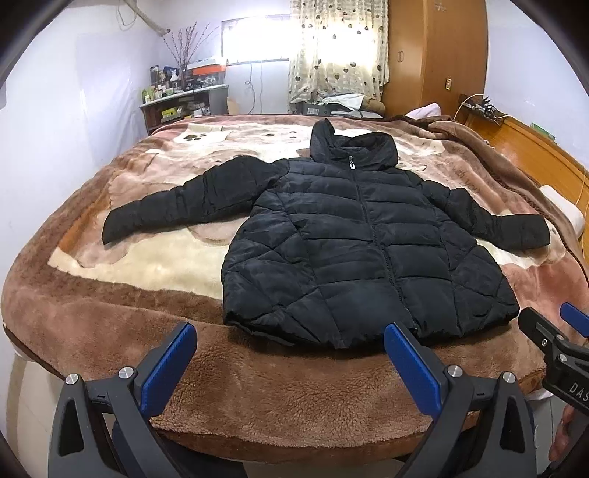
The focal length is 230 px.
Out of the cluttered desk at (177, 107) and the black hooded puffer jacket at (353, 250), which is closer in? the black hooded puffer jacket
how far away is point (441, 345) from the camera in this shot 24.6 centimeters
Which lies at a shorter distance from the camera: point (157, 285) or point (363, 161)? point (157, 285)
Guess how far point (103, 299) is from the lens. 29.7 centimeters
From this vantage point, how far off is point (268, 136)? 88.8 centimeters
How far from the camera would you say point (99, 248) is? 38.5 centimeters
